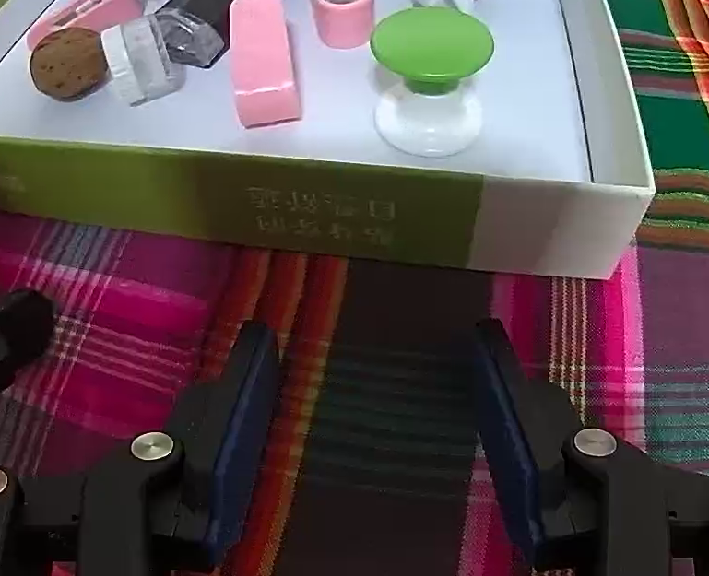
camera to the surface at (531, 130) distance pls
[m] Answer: 0.159
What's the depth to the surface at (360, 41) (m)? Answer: 0.182
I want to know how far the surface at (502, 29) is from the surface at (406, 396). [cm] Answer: 13.7
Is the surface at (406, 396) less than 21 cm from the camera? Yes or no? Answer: Yes.
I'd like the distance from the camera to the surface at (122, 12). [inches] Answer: 7.6
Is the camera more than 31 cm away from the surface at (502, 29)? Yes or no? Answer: No.
